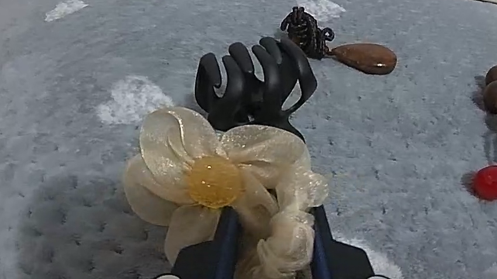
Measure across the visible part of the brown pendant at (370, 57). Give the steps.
Physical span ≈ 4.0 cm
Edge pixels: (330, 53), (396, 61)
Apparent span = sqrt((396 - 330)^2 + (61 - 53)^2) = 66 px
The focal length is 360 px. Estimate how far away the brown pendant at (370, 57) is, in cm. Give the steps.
Depth = focal length * physical span / apparent span = 360 * 4.0 / 66 = 21.8 cm
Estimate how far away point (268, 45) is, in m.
0.142
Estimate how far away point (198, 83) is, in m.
0.141
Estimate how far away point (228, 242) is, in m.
0.092
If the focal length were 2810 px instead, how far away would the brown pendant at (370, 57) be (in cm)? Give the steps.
Depth = focal length * physical span / apparent span = 2810 * 4.0 / 66 = 170.3 cm
